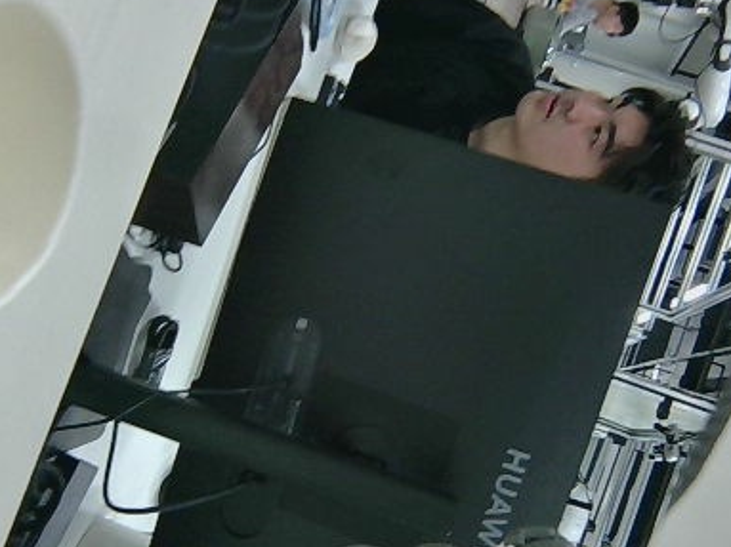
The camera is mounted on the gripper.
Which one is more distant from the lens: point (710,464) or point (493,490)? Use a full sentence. When point (710,464) and point (493,490) are compared by camera distance, the farther is point (493,490).
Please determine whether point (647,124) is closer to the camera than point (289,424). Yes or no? no
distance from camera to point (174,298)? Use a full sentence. The camera sees point (174,298) at a depth of 90.2 cm.
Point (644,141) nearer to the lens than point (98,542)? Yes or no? no
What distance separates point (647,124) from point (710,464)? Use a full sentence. Point (710,464) lies at a distance from point (647,124) of about 123.9 cm.
